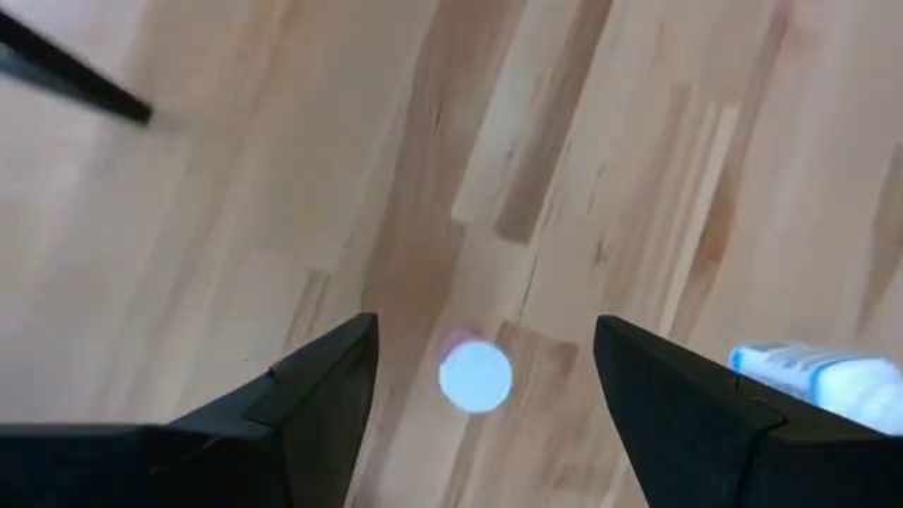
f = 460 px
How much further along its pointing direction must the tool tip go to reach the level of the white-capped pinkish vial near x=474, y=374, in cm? 5.3
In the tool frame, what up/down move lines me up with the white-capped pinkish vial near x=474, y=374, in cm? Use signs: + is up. -4.6
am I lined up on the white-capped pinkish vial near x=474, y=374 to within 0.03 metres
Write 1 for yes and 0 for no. 0
